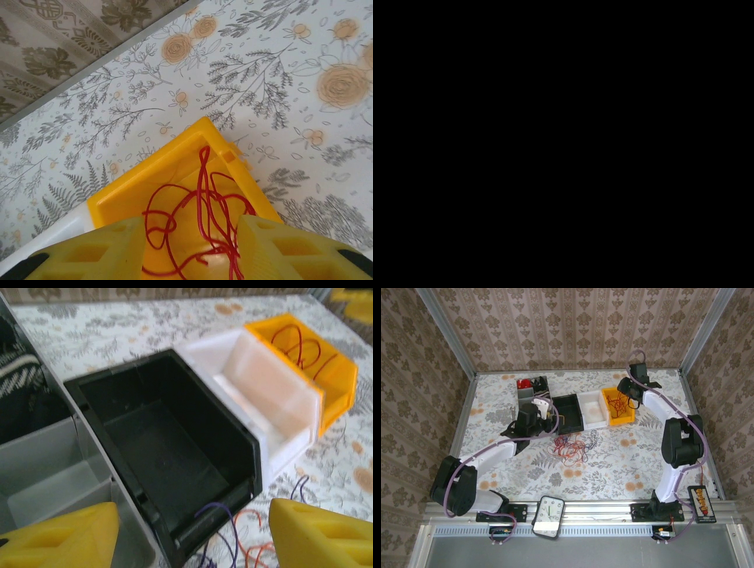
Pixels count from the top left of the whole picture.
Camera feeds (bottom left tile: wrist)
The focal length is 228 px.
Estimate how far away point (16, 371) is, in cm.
18.4
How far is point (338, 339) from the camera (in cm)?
53.2
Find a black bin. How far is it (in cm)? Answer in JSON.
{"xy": [164, 446], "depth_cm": 27.0}
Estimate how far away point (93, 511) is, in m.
0.081
